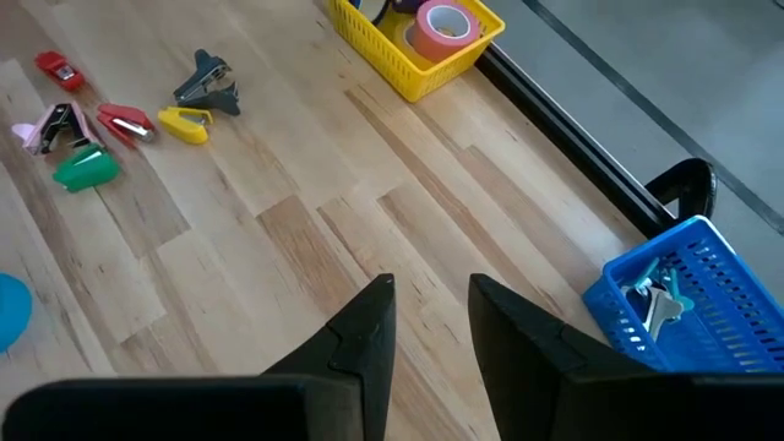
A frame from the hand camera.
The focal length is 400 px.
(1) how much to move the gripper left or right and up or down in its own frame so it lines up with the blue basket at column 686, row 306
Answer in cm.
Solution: Move 21.8cm right and 11.8cm down.
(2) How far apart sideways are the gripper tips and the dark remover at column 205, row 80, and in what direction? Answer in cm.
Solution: For the dark remover at column 205, row 80: 18.3cm left.
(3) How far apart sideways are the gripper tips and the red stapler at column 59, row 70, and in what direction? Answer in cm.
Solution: For the red stapler at column 59, row 70: 29.9cm left.
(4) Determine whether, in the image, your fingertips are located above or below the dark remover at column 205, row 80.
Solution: The fingertips appear below the dark remover at column 205, row 80 in the image.
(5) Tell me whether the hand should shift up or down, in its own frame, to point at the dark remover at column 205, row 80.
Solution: It's up.
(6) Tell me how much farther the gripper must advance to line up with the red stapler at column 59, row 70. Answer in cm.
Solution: Still 25.7cm.
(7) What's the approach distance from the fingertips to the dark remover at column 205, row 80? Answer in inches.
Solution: 10.7in.
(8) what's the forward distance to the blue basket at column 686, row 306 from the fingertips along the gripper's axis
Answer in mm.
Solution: 173mm along the approach axis.
